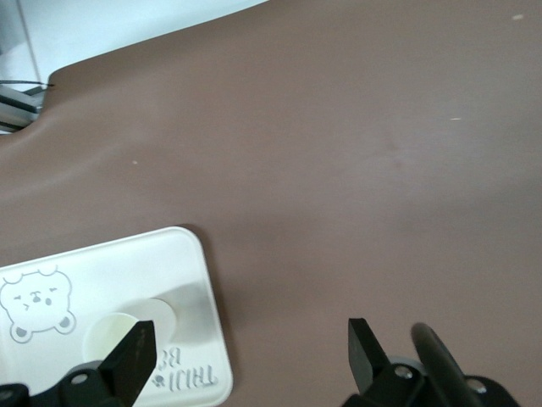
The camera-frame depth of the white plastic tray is 42.5 centimeters.
